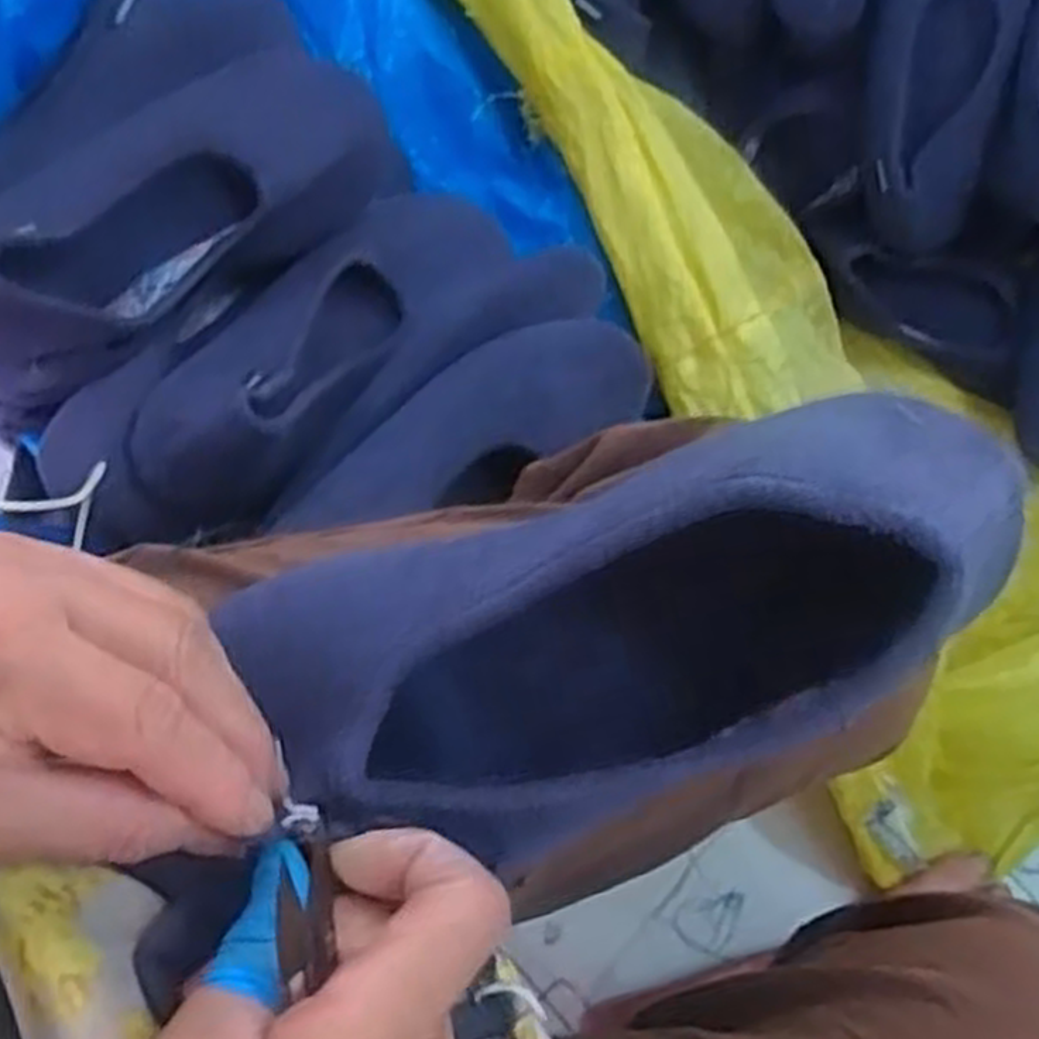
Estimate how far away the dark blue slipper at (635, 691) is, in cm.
27.9
